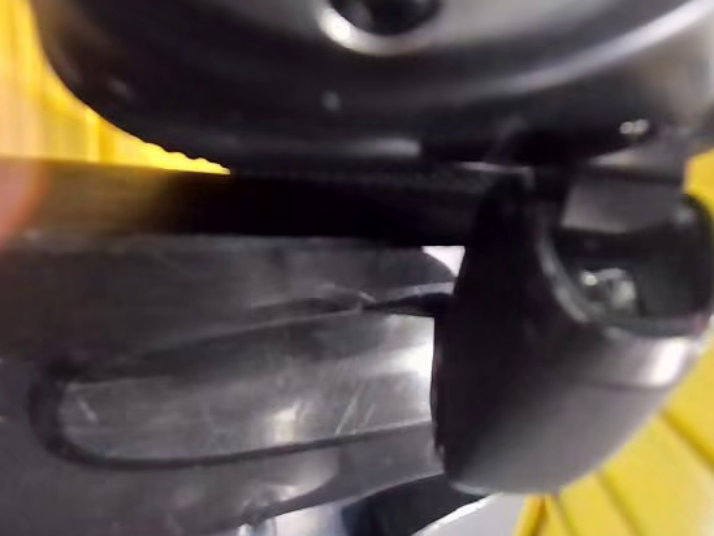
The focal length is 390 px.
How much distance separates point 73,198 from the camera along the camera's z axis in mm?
71

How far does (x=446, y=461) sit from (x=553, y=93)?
2.71 inches

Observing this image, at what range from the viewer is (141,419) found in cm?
7.6

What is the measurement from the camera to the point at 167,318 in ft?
0.233

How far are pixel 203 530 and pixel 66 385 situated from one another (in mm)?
44

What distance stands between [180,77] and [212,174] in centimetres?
3.9

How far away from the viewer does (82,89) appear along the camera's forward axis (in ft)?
0.180

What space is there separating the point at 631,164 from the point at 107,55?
2.65 inches

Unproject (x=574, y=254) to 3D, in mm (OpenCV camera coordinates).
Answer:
(30, -2, 51)

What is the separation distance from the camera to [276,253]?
0.072 metres

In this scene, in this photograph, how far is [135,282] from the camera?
0.067 metres

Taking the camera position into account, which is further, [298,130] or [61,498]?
[61,498]

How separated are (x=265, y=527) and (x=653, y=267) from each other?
3.78 inches

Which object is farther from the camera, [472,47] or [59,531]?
[59,531]

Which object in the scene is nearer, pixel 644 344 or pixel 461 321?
pixel 644 344

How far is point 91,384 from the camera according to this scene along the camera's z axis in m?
0.072

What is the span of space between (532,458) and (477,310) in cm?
2.8

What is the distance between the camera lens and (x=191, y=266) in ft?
0.226

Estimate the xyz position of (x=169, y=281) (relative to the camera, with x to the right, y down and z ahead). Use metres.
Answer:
(-0.031, 0.002, 0.069)

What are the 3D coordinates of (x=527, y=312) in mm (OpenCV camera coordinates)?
(24, 6, 52)

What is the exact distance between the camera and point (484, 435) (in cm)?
6.7
